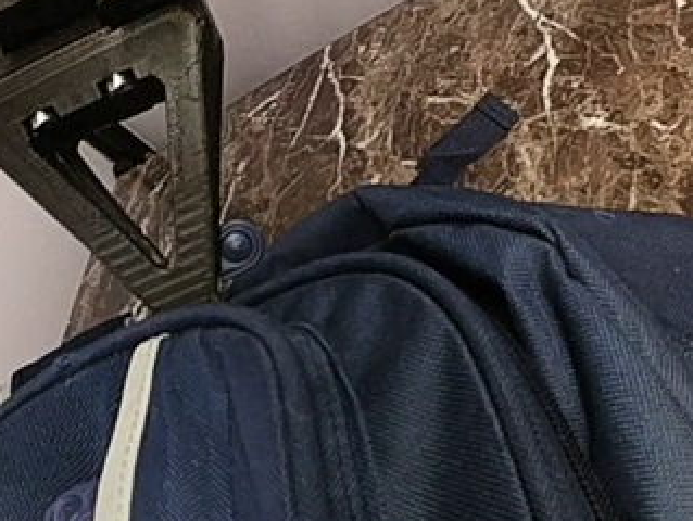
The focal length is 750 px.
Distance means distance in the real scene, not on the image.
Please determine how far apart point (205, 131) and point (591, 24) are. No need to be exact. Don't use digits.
Thirty-three centimetres
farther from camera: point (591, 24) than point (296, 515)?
Yes
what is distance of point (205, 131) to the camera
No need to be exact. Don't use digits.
Seventeen centimetres
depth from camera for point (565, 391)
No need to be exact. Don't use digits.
Thirteen centimetres
